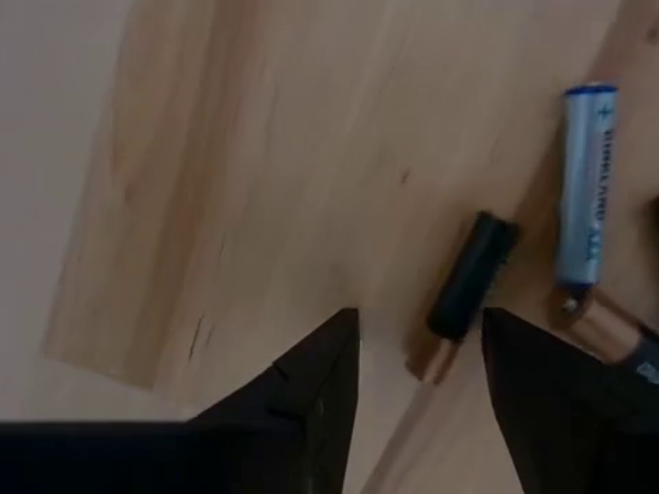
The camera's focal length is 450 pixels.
What's the camera depth reading for the dark battery near column 463, row 279, in centimeters? A rough figure will do. Format: JSON
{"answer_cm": 10}
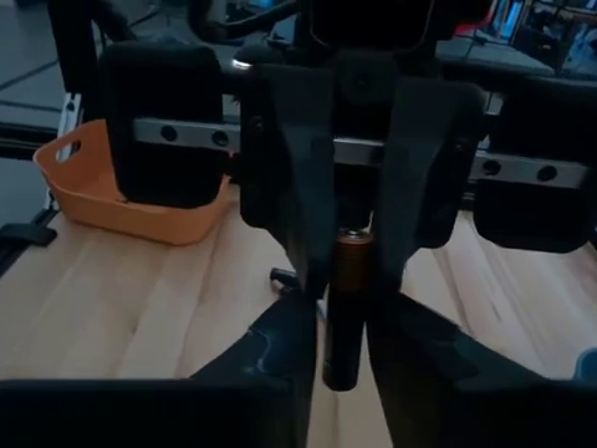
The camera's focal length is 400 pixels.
What's the camera depth reading for the battery near column 345, row 293, in centimeters? A rough figure will do. Format: JSON
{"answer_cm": 10}
